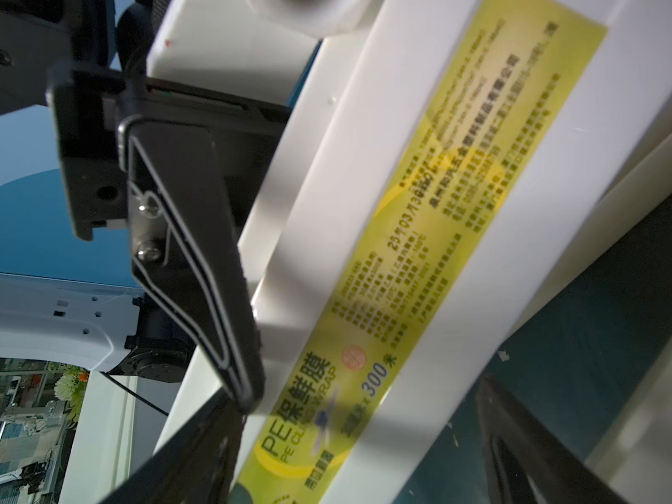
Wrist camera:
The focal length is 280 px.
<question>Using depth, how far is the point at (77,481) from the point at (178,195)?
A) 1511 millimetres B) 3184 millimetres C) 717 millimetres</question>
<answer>C</answer>
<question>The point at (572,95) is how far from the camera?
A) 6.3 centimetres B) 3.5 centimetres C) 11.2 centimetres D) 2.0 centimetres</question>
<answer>A</answer>
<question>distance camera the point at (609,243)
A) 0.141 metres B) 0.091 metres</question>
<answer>A</answer>
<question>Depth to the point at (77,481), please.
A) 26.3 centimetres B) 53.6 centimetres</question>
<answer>B</answer>
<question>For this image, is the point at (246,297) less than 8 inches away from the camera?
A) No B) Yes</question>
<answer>B</answer>
